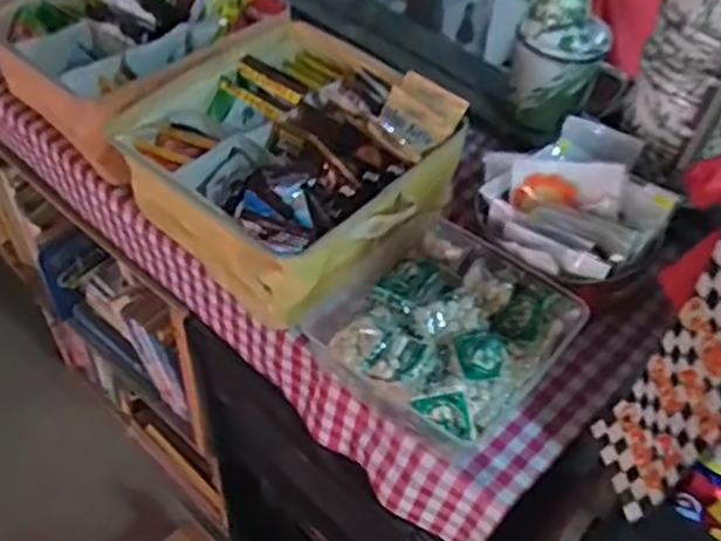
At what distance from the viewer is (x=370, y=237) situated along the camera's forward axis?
74.2cm

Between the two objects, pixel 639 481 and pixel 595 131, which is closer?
pixel 639 481

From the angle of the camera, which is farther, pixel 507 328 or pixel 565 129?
pixel 565 129

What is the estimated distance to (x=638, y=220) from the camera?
2.435 ft

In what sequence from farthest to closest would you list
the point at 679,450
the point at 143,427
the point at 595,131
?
the point at 143,427
the point at 595,131
the point at 679,450

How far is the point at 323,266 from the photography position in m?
0.71

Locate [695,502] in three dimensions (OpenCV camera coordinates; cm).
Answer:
(27.6, 19.2, 59.5)

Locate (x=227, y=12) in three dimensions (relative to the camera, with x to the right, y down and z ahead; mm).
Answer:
(-166, -321, 962)

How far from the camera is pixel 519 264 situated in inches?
28.06

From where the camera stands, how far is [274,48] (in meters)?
0.91

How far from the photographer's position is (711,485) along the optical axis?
593 mm

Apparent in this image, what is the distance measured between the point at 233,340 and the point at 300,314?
13.7cm

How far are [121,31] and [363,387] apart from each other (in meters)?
0.55

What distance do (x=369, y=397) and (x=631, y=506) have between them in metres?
0.24

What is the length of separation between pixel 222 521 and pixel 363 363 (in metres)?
1.00

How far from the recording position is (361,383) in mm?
679

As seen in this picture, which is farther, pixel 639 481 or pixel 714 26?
pixel 714 26

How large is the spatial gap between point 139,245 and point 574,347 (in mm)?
524

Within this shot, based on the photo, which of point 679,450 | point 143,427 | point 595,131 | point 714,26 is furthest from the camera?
point 143,427

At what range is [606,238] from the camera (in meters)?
0.72

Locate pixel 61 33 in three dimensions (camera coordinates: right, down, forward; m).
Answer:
(-0.374, -0.294, 0.958)

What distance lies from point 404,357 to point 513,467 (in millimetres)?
140

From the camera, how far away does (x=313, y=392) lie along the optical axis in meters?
0.75
